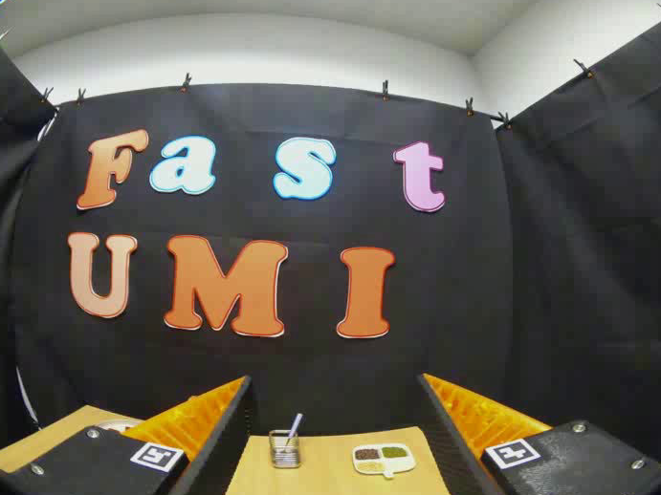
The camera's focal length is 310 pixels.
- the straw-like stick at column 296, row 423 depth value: 0.65 metres
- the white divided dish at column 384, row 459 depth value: 0.60 metres
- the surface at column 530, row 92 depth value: 1.18 metres
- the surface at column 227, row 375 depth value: 0.78 metres
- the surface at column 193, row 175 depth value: 0.89 metres
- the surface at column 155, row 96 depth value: 0.95 metres
